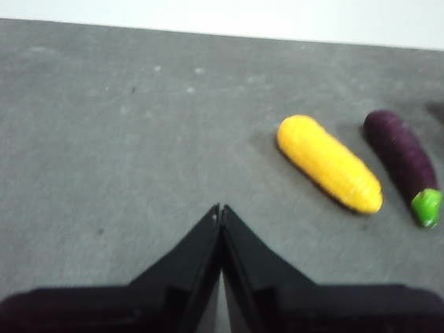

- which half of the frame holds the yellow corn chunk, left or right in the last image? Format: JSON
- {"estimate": "right"}
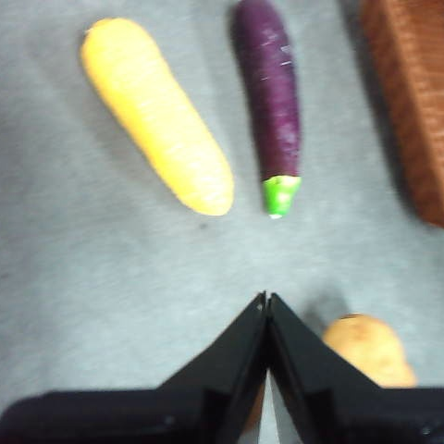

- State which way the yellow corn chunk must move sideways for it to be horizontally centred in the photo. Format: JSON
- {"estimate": "right"}
